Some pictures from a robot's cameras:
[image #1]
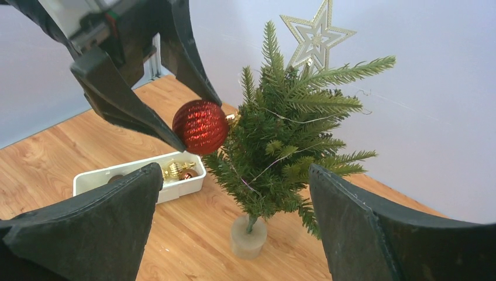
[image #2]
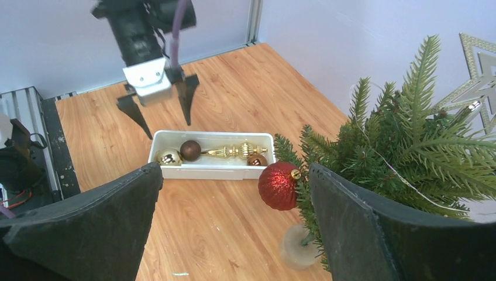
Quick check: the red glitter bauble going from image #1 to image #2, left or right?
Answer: Right.
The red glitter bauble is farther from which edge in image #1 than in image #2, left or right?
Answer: Right.
